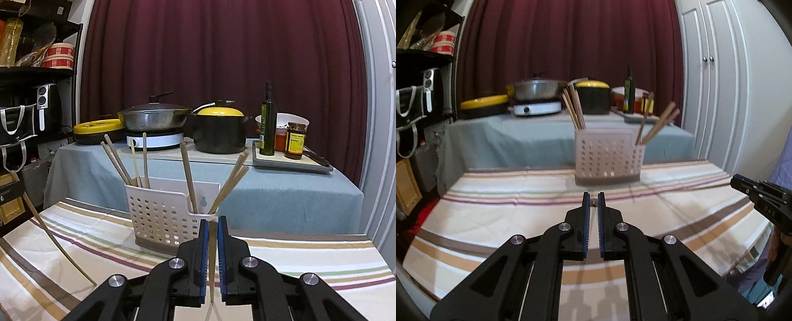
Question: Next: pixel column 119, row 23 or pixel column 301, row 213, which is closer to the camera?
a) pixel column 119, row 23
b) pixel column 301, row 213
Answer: b)

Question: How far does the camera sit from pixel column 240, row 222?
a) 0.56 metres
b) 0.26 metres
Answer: a)

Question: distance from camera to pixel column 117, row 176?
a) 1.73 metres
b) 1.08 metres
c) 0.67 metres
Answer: c)

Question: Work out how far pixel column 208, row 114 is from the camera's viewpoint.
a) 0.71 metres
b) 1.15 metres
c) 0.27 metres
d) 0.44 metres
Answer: a)

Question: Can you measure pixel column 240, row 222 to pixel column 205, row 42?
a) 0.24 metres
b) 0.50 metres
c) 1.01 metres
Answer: c)

